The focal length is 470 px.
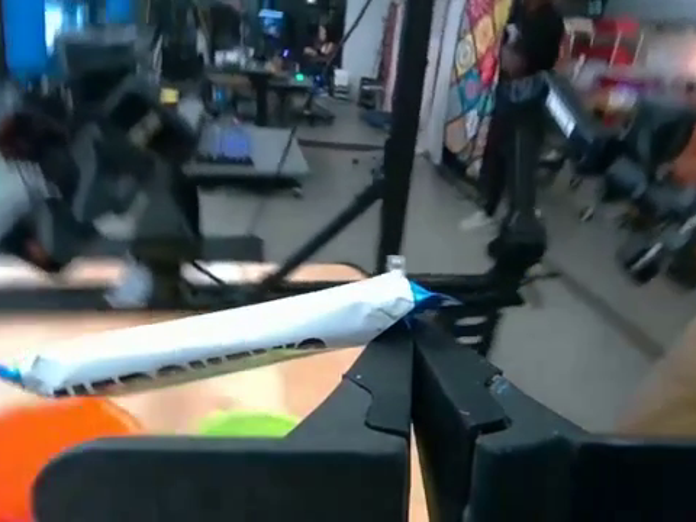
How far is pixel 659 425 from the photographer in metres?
0.634

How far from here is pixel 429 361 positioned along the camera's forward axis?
0.082 m

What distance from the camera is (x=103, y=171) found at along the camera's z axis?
35.9 cm

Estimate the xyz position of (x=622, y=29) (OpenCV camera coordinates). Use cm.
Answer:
(232.9, -196.0, 387.7)

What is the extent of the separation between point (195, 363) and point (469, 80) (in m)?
4.319

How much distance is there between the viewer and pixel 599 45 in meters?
4.035

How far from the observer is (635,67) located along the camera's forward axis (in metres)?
3.775

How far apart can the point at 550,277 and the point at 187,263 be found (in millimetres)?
2680

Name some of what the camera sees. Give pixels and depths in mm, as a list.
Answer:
- bar (209, 344): 103 mm

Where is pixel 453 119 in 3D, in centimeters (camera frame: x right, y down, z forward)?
(95.2, -127.8, 422.3)

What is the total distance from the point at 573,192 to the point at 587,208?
0.594m

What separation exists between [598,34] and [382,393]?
4964mm

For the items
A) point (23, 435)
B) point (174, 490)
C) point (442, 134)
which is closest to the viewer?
point (174, 490)

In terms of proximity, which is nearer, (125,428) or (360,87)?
(125,428)

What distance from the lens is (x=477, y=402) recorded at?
6.6 centimetres

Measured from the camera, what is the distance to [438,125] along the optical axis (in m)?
4.487

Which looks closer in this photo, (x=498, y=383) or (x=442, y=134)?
(x=498, y=383)

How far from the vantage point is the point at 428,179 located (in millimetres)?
4586
